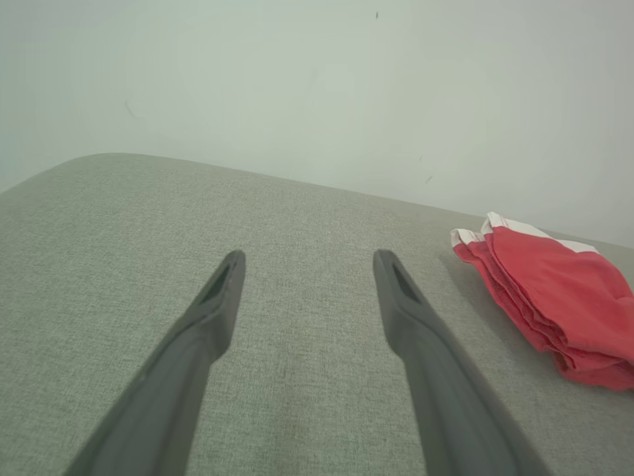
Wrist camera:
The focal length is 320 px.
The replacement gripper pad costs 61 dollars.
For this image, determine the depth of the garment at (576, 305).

about 245 millimetres

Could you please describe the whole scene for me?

A greenish-grey, fabric-like surface stretches back to a plain pale wall. A red and white piece of cloth lies on the right, and two dark gripper fingers reach in from the bottom of the view. The rest of the surface is empty.

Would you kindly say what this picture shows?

It shows a gripper's two dark fingers above a greenish-grey surface, with a red and white cloth lying off to the right.

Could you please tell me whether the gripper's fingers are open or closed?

The gripper's fingers are open.

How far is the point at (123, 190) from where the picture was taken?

about 351 millimetres

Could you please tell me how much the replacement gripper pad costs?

61 dollars

